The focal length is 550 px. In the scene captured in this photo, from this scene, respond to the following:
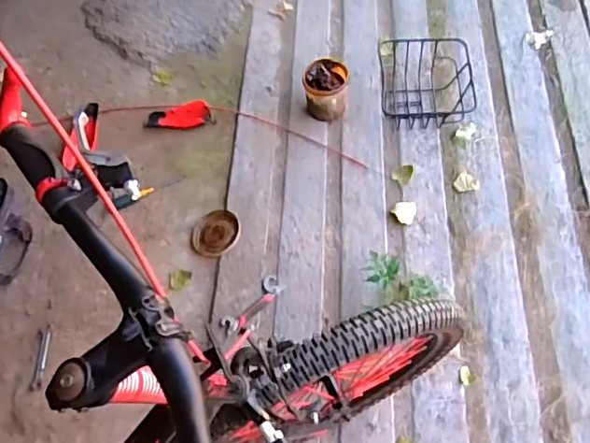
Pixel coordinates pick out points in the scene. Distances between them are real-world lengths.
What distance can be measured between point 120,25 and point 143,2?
103mm

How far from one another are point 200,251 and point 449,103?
0.794m

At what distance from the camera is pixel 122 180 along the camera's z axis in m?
0.484

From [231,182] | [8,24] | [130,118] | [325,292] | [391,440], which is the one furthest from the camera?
[8,24]

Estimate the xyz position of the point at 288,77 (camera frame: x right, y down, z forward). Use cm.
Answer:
(-1.7, -41.5, 158.4)

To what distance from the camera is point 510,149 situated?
144.6 centimetres

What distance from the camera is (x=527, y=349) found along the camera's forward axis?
1.183m

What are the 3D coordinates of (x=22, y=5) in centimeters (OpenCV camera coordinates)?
(-91.8, -72.9, 185.9)

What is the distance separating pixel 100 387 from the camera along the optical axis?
434 millimetres

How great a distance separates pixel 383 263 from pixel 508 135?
552mm

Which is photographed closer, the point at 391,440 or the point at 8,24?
the point at 391,440

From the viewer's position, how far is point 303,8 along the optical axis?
5.650 feet

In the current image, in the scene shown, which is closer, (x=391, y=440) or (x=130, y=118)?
(x=391, y=440)

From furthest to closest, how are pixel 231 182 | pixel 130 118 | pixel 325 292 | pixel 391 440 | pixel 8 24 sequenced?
pixel 8 24
pixel 130 118
pixel 231 182
pixel 325 292
pixel 391 440

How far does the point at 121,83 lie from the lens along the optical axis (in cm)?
162.4

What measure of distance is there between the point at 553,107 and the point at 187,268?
3.460ft

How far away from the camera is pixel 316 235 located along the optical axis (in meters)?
1.357

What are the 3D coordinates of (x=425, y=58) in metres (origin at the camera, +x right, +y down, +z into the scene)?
(0.367, -0.459, 1.552)

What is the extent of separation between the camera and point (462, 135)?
1.469 meters

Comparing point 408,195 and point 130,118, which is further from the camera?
point 130,118

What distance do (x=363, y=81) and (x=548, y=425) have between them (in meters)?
0.977

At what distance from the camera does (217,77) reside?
5.354ft

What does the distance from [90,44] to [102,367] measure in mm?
1519
